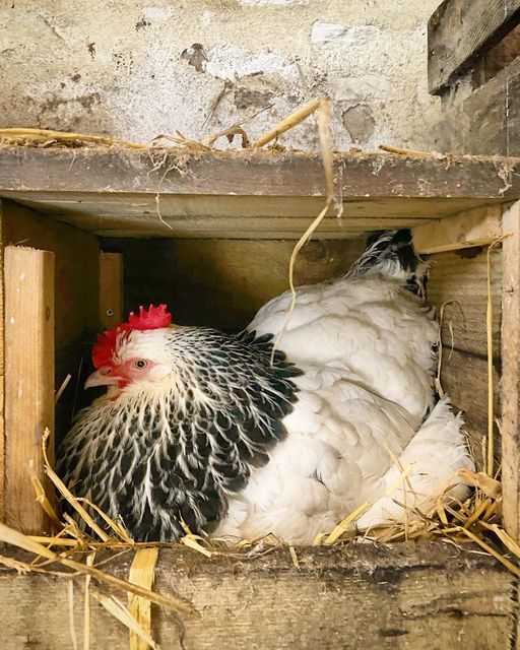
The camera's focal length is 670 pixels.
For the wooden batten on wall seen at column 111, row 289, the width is 25 millimeters.
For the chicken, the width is 204 millimeters.
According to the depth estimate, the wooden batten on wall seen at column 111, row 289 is 743 millimeters from the camera.
